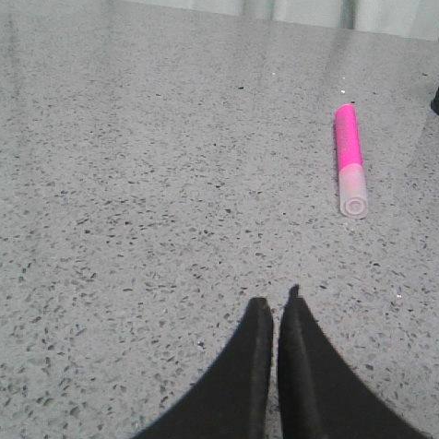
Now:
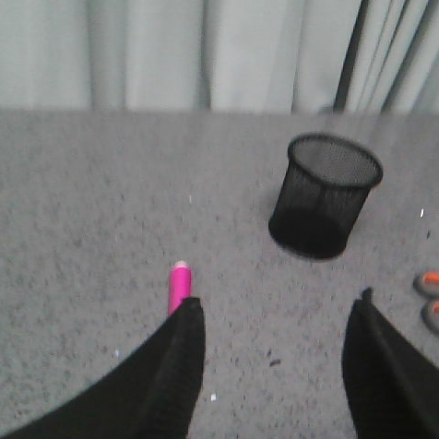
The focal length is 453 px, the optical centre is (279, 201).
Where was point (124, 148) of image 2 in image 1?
[275, 41]
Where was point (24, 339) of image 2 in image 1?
[196, 135]
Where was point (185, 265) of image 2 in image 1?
[351, 106]
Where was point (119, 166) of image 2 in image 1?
[272, 51]
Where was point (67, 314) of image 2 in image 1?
[235, 127]
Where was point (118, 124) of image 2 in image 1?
[268, 28]
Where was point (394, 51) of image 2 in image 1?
out of view
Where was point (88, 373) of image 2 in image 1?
[259, 165]
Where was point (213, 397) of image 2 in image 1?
[392, 205]
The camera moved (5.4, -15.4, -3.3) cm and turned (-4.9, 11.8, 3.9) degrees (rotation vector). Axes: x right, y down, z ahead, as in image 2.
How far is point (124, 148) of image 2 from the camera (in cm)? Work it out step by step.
Same point in image 1: (275, 41)
Lens distortion: small
With the camera's turn undone = (275, 41) rotated by (4.9, -11.8, -3.9) degrees = (165, -5)
Disparity in y = -5 − 148 = -153 px
Pixels from centre = -5 − 201 = -206 px
Depth = (focal length × move down − pixels from centre × move ahead) / disparity = (453 × (-15.4) − (-206) × (-3.3)) / (-153) = (-6976.2 − 679.8) / (-153) = -7656 / (-153) = 50.0 cm
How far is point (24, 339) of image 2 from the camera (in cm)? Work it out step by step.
Same point in image 1: (196, 135)
Lens distortion: small
With the camera's turn undone = (196, 135) rotated by (4.9, -11.8, -3.9) degrees = (86, 99)
Disparity in y = 99 − 339 = -240 px
Pixels from centre = 99 − 201 = -102 px
Depth = (focal length × move down − pixels from centre × move ahead) / disparity = (453 × (-15.4) − (-102) × (-3.3)) / (-240) = (-6976.2 − 336.6) / (-240) = -7312.8 / (-240) = 30.5 cm
